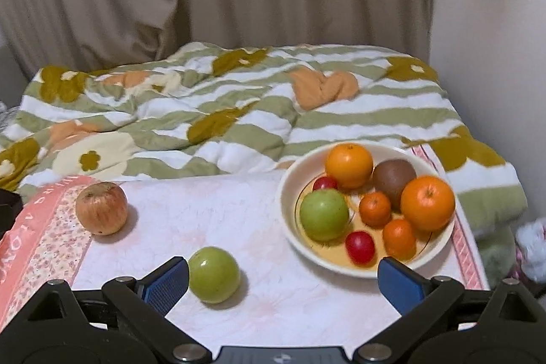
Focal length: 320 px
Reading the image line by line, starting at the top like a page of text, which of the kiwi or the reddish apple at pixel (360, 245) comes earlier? The kiwi
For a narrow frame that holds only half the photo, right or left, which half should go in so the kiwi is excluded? Left
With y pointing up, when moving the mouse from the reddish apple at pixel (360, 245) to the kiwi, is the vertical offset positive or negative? Positive
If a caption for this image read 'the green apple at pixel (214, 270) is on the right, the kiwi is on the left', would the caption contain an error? Yes
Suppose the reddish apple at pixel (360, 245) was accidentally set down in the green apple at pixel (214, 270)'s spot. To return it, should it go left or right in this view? Right
